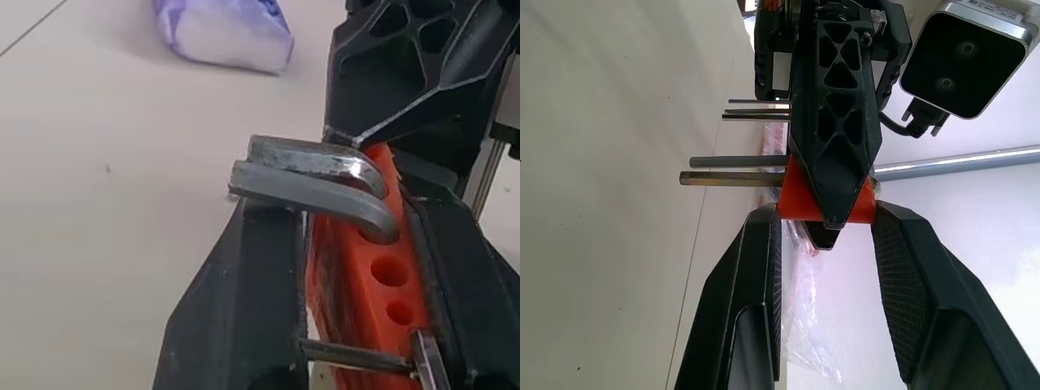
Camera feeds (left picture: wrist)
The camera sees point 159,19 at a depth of 42.2 centimetres.
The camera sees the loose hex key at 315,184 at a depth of 7.5 centimetres.
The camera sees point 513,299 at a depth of 6.6 centimetres.
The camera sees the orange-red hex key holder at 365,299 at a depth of 7.0 centimetres.
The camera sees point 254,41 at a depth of 41.6 centimetres.
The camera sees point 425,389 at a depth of 6.2 centimetres.
